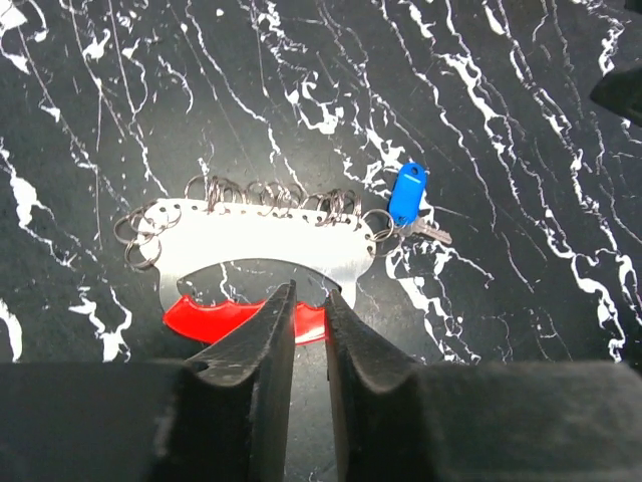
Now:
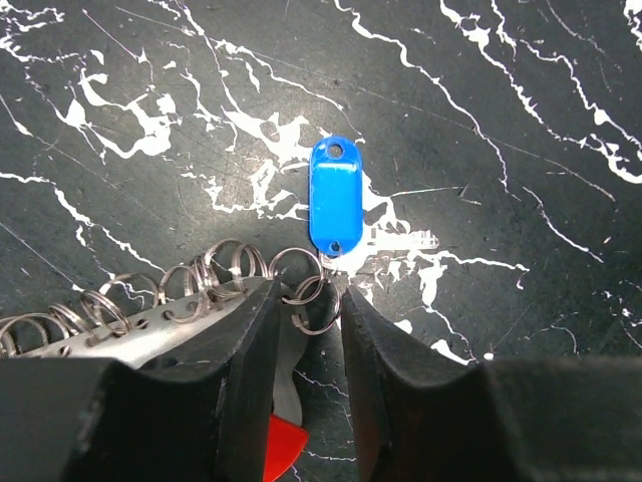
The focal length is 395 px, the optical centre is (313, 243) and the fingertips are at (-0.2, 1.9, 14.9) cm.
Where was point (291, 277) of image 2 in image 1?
[372, 226]
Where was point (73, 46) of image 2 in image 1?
[306, 65]
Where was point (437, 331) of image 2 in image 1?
[436, 293]
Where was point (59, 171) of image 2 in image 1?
[274, 120]
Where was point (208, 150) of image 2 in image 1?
[351, 143]
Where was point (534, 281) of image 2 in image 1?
[494, 287]
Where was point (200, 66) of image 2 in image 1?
[362, 101]
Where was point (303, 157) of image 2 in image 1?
[397, 167]
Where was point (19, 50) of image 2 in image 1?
[279, 56]
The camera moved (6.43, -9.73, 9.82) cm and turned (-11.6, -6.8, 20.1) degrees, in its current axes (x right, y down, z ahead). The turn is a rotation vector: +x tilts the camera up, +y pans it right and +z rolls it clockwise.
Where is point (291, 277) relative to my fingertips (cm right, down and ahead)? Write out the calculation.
In image 1: (372, 226)
Lens distortion: small
Without the rotation = (372, 226) rotated by (11.6, 6.8, -20.1) degrees = (399, 115)
Shift in y = 115 − 277 = -162 px
Pixels from centre = 115 − 243 = -128 px
Depth = (focal length × move down − pixels from centre × move ahead) / shift = (395 × (-9.73) − (-128) × 9.82) / (-162) = (-3843.35 − (-1256.96)) / (-162) = -2586.39 / (-162) = 16.0 cm
Right of the camera = (x − centre x) × depth / focal length = (291 − 313) × 16.0 / 395 = -0.9 cm
Down from the camera = (y − centre y) × depth / focal length = (277 − 243) × 16.0 / 395 = 1.4 cm
From the fingertips = (right, down, depth) − fingertips = (-0.9, 1.4, 16.0) − (-0.2, 1.9, 14.9) = (-0.7, -0.5, 1.1) cm
Between the fingers? maybe
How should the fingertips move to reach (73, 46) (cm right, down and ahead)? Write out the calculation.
In image 1: (306, 65)
Lens distortion: small
Without the rotation = (306, 65) rotated by (11.6, 6.8, -20.1) degrees = (271, -33)
Shift in x = 271 − 73 = 198 px
Pixels from centre = 271 − 313 = -42 px
Depth = (focal length × move right − pixels from centre × move ahead) / shift = (395 × 6.43 − (-42) × 9.82) / 198 = (2539.85 − (-412.44)) / 198 = 2952.29 / 198 = 14.9 cm
Right of the camera ≈ -9.2 cm
Down from the camera ≈ -7.6 cm
From the fingertips = (right, down, depth) − fingertips = (-9.2, -7.6, 14.9) − (-0.2, 1.9, 14.9) = (-9.0, -9.5, 0.0) cm
Between the fingers? no
